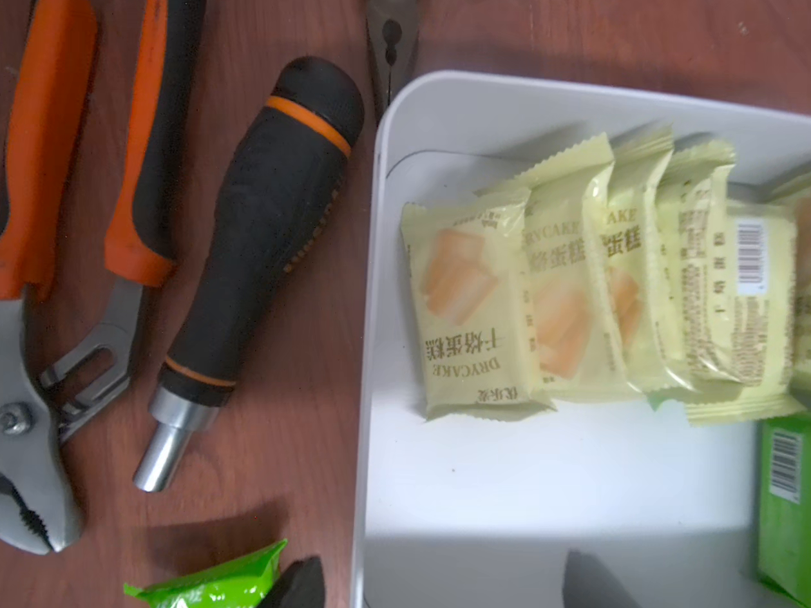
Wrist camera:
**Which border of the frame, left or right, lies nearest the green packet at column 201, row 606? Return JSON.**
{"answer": "left"}

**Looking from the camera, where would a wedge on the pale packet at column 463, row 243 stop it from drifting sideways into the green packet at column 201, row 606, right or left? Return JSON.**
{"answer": "left"}

